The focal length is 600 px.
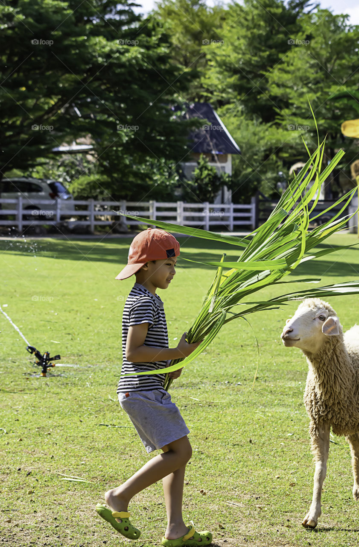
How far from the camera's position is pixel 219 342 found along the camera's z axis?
7.66 metres

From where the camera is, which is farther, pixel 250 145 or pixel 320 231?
pixel 250 145

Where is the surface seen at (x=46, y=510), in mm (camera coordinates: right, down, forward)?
(-714, 1272, 3209)

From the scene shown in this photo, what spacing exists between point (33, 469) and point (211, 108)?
35498 millimetres

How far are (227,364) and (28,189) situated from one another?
65.1 feet

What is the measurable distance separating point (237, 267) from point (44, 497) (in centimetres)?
180

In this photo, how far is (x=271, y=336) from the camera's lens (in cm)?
790

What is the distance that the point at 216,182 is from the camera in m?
30.8

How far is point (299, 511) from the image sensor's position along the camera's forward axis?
3.30 meters

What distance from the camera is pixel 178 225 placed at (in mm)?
2820

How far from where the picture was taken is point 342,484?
3666 mm

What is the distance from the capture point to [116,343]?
24.2 ft

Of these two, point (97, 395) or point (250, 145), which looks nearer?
point (97, 395)

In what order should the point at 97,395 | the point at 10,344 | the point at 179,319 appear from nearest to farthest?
the point at 97,395 → the point at 10,344 → the point at 179,319

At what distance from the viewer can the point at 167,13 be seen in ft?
172

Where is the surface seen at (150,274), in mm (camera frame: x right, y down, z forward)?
(-146, 5, 2955)

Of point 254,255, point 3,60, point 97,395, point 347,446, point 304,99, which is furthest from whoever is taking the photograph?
point 304,99

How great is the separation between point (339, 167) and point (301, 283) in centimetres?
2810

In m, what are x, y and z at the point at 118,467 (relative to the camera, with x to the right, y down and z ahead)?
(-0.39, 1.23, 3.79)

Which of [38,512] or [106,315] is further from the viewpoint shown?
[106,315]

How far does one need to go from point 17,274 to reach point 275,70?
30.9 meters

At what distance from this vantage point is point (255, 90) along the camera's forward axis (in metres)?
43.0

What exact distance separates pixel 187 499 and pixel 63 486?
743 millimetres
